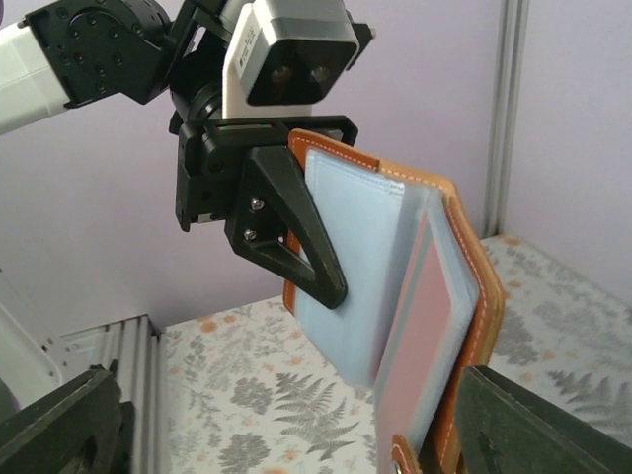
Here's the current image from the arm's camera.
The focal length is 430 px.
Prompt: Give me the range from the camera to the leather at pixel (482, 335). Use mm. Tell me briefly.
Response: Maybe 107 millimeters.

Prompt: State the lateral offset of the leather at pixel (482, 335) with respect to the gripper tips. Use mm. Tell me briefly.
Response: I'd say 49 millimeters right.

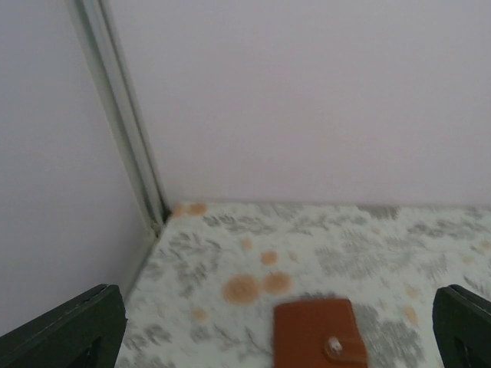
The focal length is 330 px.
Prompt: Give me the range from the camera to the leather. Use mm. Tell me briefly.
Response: Maybe 317 millimeters.

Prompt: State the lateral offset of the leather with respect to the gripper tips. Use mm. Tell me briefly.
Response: I'd say 37 millimeters right.

